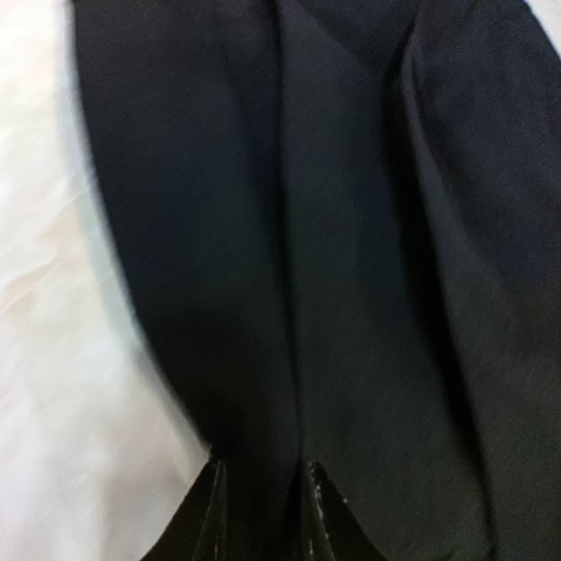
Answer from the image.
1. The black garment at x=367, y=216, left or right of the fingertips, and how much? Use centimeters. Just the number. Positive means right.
3.3
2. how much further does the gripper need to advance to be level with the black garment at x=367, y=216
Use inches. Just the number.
2.2
